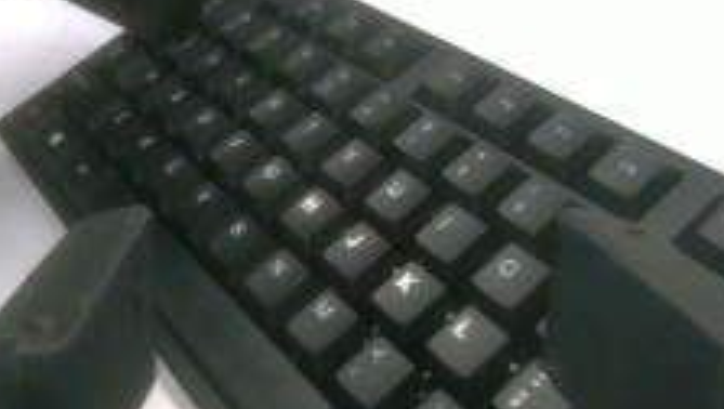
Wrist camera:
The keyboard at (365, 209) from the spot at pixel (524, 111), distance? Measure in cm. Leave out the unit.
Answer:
5.1
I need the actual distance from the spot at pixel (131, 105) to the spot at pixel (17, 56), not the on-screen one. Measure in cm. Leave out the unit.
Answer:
11.0
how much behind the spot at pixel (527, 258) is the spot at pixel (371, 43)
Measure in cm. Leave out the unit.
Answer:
6.2
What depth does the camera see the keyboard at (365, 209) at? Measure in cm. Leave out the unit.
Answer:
19.0
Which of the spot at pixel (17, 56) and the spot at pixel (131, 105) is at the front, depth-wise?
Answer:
spot at pixel (131, 105)
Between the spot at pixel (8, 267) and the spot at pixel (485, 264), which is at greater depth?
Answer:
spot at pixel (8, 267)
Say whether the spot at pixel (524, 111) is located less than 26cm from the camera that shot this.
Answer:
Yes.
